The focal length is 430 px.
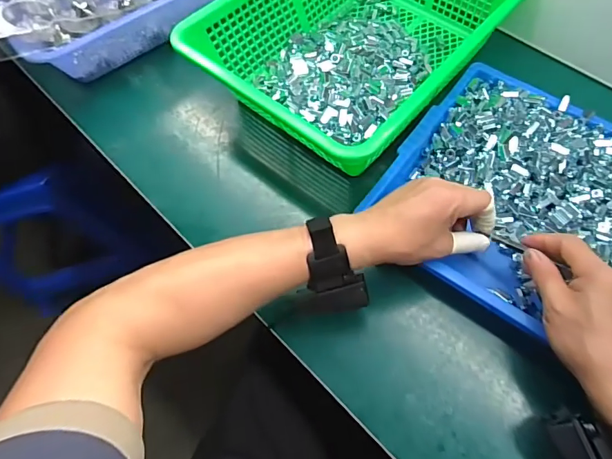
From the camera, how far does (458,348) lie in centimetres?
44.0

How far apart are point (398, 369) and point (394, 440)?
6.2cm

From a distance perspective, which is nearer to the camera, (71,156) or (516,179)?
(516,179)

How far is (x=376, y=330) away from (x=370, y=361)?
30 millimetres

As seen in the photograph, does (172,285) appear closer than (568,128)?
Yes

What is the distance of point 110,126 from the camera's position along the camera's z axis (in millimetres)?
627

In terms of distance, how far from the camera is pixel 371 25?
0.64 meters

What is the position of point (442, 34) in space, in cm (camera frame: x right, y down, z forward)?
(21.2, -30.4, 62.1)

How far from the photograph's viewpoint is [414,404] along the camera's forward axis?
1.408 ft

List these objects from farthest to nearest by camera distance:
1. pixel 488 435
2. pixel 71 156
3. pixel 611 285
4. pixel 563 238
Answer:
pixel 71 156 > pixel 488 435 > pixel 563 238 > pixel 611 285

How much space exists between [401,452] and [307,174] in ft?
1.07

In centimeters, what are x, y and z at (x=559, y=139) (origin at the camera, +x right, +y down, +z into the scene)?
(30.3, -10.6, 46.8)

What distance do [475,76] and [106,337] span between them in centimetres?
49.6

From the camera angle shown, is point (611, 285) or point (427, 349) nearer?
point (611, 285)

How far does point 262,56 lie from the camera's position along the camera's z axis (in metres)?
0.62

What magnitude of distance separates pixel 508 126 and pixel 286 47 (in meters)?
0.35

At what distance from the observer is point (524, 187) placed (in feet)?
1.56

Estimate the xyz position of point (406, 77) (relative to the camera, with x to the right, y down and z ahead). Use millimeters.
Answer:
(143, -217, 581)

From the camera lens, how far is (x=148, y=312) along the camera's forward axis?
36.8 cm

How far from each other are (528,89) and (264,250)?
15.48 inches

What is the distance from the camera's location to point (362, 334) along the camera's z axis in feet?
1.55

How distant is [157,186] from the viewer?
0.58 m

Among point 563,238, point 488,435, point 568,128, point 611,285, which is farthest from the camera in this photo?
point 568,128
